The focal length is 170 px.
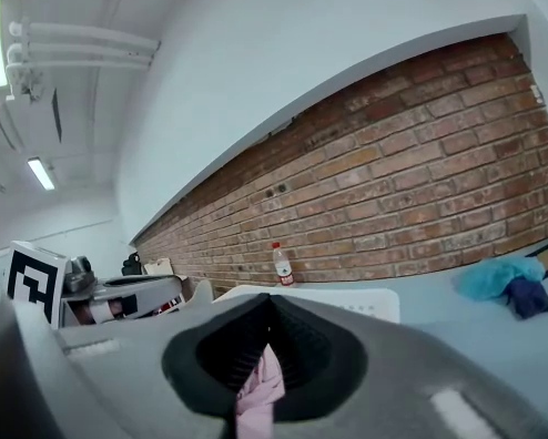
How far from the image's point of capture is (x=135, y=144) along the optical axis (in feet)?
4.44

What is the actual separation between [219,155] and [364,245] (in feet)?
2.25

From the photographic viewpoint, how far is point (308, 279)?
73.8 centimetres

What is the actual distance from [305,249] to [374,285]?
304 millimetres

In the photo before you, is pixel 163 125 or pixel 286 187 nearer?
pixel 286 187

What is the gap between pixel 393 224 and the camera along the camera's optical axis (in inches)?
19.50

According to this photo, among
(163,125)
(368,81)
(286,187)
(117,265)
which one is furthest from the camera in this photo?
(117,265)

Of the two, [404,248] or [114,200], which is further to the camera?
[114,200]

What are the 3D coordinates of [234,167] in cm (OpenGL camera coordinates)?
(-20.3, 26.8, -83.1)

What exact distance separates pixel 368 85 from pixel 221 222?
97.7 centimetres

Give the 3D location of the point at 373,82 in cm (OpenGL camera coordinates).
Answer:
(32.7, 43.8, -40.4)

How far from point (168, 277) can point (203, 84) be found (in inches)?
33.77

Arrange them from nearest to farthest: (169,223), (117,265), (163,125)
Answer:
(163,125)
(169,223)
(117,265)

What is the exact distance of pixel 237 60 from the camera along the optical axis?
0.49 m

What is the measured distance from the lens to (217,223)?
102.8 centimetres

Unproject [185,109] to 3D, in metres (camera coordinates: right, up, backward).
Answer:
(-0.474, 0.595, -0.735)

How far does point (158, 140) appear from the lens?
1.00 m

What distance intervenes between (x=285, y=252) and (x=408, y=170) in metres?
0.58

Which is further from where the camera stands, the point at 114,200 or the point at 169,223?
the point at 114,200

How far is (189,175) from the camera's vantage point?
0.85 m

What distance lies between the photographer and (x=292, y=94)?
436 millimetres

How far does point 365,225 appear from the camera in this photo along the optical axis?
549 millimetres

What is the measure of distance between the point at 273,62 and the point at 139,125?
1572 millimetres
